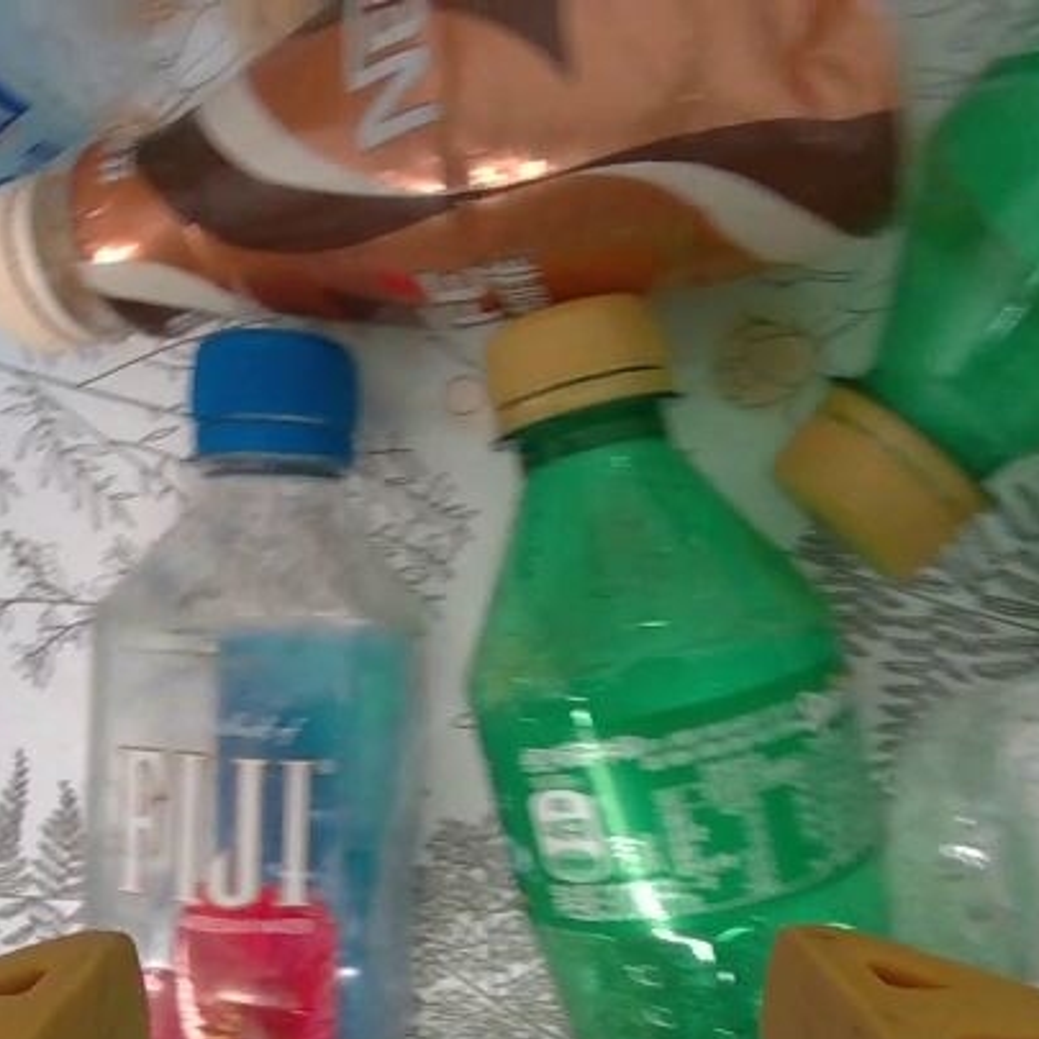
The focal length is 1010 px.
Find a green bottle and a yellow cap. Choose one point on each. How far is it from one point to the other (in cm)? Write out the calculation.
Green bottle: at (660, 691), depth ≈ 14.4 cm
Yellow cap: at (853, 468), depth ≈ 15.2 cm
Gap in the image plane ≈ 4.5 cm
Depth gap = 15.2 - 14.4 = 0.8 cm
Total distance = √(gap in the image plane² + depth gap²) = √(4.5² + 0.8²) = 4.6 cm
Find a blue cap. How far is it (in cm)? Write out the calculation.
Location: (273, 391)
Opposite edges: (194, 389), (358, 398)
Size in the image = √((358 - 194)² + (398 - 389)²) = 164 px
Physical size ≈ 2.8 cm
Distance from the camera = focal length · physical size / size in the image = 1010 · 2.8 / 164 = 17.2 cm
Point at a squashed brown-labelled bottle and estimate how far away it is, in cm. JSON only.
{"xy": [450, 160], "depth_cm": 14.7}
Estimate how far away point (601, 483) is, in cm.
15.9
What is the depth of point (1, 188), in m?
0.19
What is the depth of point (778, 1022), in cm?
9.1
